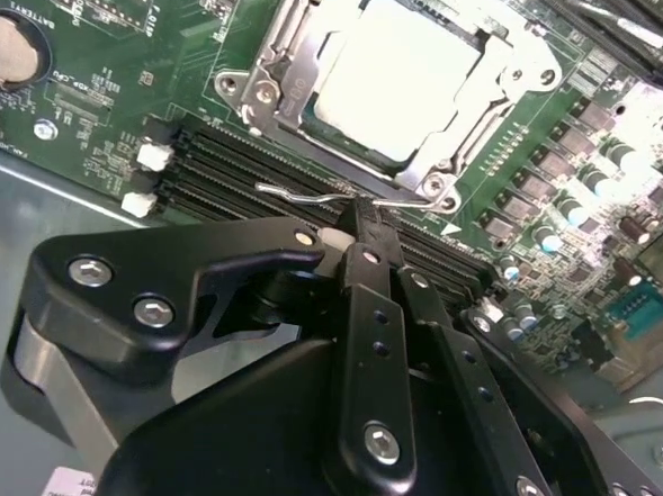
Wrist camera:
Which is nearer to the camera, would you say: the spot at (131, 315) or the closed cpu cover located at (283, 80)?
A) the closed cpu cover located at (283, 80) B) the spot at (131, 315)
B
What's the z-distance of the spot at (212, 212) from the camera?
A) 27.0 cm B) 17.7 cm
B
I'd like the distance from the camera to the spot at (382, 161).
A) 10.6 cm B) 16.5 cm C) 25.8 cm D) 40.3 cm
B
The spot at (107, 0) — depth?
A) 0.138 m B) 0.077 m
A
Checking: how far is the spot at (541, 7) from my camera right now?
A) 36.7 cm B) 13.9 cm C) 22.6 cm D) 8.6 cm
B
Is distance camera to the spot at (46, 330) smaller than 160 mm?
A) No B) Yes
B
